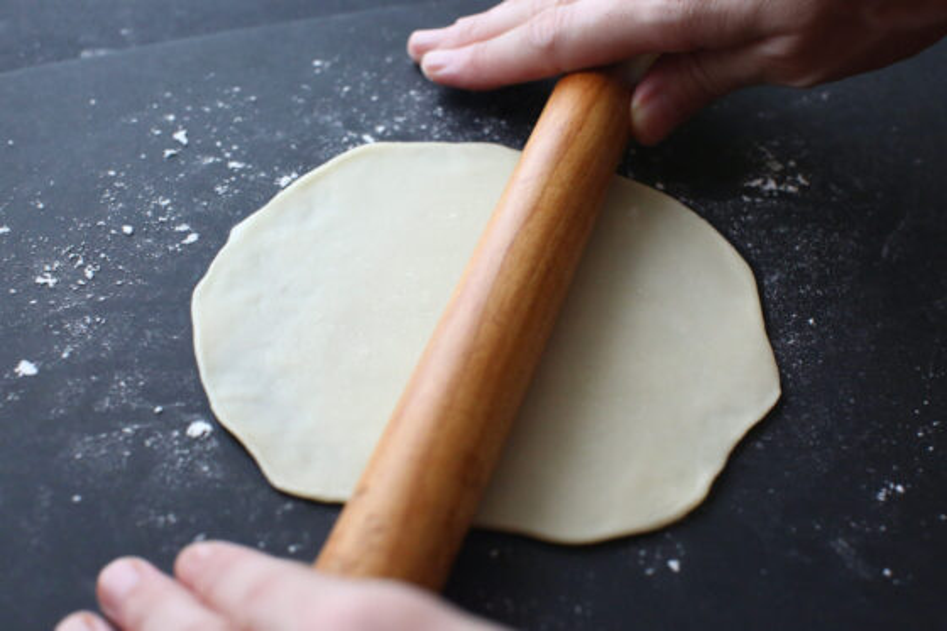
**Judging by the image, how wide do you think the rolling pin at pixel (482, 344) is?
(A) 33 millimeters
(B) 17 millimeters**
A

**Actual length of the dough at pixel (386, 296), please.
(A) 33 millimeters
(B) 112 millimeters
(C) 60 millimeters
(D) 209 millimeters**
D

**From this vantage point, how far off is the rolling pin at pixel (482, 344)?
(A) 230 millimeters
(B) 407 millimeters**
B

